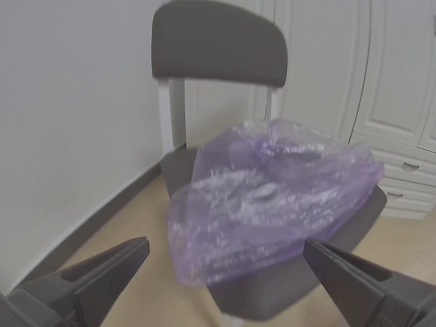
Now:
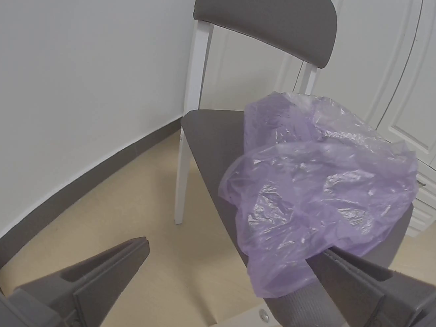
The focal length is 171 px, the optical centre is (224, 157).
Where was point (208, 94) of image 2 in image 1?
[191, 127]
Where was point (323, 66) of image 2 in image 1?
[282, 85]
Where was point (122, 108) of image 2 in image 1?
[116, 154]
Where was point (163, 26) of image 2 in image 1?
[141, 73]
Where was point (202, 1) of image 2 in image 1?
[157, 63]
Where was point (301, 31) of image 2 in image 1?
[251, 62]
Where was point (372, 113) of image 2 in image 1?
[345, 113]
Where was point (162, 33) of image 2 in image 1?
[141, 79]
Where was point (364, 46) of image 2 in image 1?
[322, 53]
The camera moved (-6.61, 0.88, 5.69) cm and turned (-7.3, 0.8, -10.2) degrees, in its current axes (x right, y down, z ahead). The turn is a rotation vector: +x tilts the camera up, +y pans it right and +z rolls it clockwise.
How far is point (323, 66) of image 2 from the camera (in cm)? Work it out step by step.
In image 1: (282, 85)
Lens distortion: too large to triangulate
Depth by eye ≈ 41.2 cm
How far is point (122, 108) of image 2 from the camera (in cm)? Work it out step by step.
In image 1: (116, 154)
Lens distortion: too large to triangulate
Depth by eye ≈ 63.8 cm
